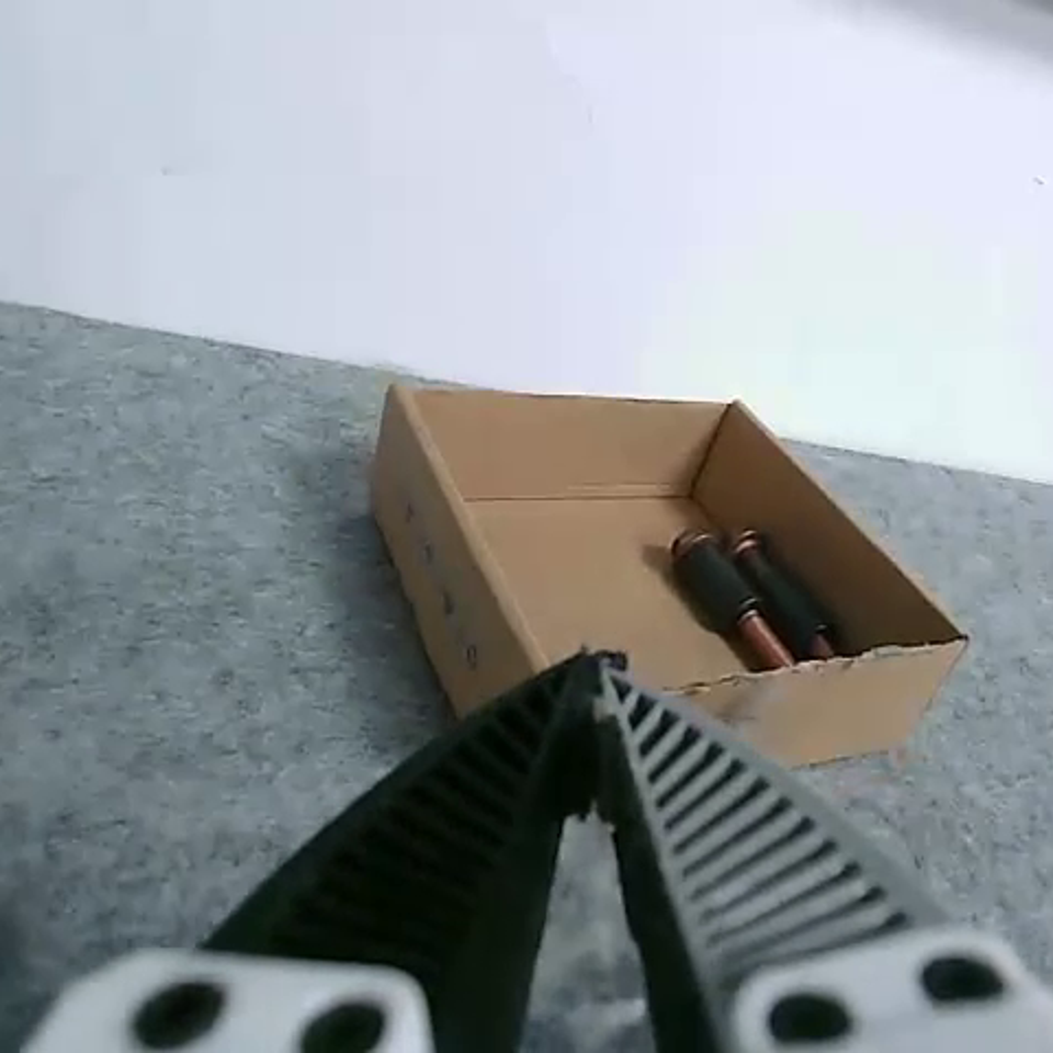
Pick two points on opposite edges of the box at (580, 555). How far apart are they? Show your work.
Physical size ~ 19.0 cm
Opposite edges: (380, 526), (942, 610)
Size in pixels = sqrt((942 - 380)**2 + (610 - 526)**2) = 568 px
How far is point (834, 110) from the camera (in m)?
0.433
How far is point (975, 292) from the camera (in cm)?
49.8
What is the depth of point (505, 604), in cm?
25.8
